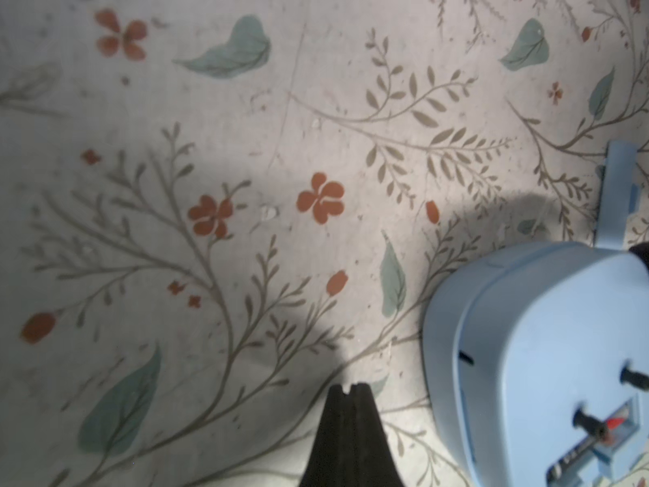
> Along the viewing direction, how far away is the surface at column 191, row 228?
Approximately 8.4 centimetres.
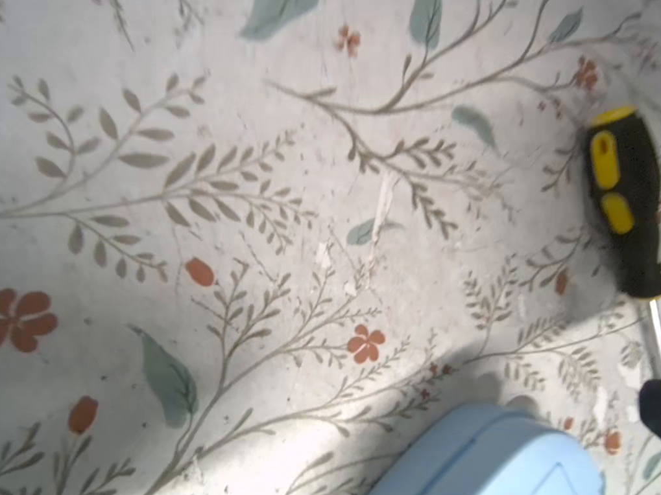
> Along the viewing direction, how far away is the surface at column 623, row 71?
Approximately 21.6 centimetres.
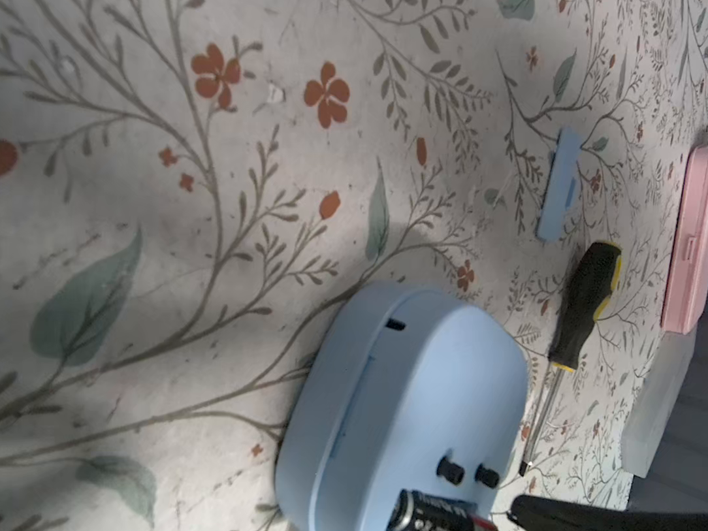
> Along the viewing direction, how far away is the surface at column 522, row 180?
Approximately 22.5 centimetres.
